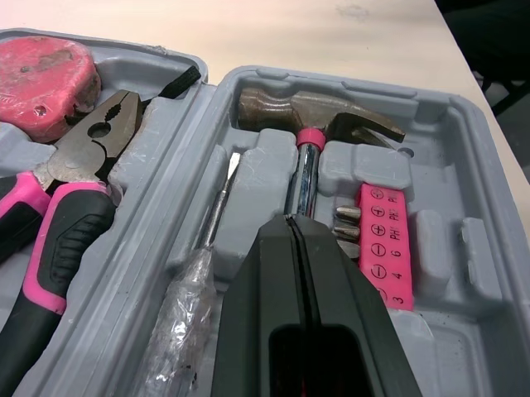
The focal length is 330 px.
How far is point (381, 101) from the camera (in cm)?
15.3
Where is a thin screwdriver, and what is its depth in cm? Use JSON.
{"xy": [210, 236], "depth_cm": 11.3}
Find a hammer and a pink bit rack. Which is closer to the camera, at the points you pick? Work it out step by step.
Hammer: pixel (318, 112), depth ≈ 14.6 cm
Pink bit rack: pixel (383, 243), depth ≈ 10.9 cm
Comparison: 10.9 < 14.6
Closer: pink bit rack
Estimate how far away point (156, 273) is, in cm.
10.0
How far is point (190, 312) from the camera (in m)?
0.096
